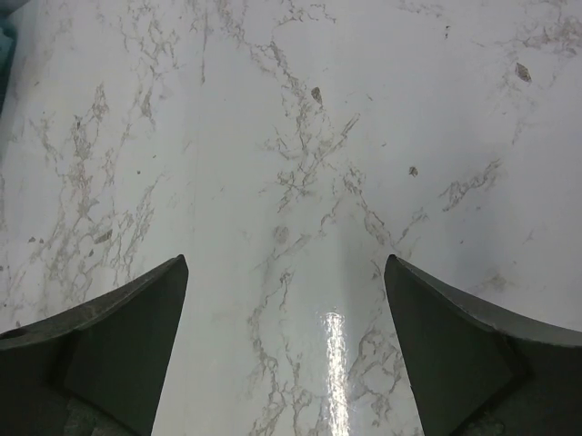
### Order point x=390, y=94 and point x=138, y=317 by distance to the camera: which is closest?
Point x=138, y=317

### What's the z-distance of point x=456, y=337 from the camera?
8.9cm

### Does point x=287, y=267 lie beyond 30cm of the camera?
No

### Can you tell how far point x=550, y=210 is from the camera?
17.9cm

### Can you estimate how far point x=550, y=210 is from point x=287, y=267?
15.2cm

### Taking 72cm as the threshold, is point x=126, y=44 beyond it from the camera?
No

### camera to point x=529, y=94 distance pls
19.5cm

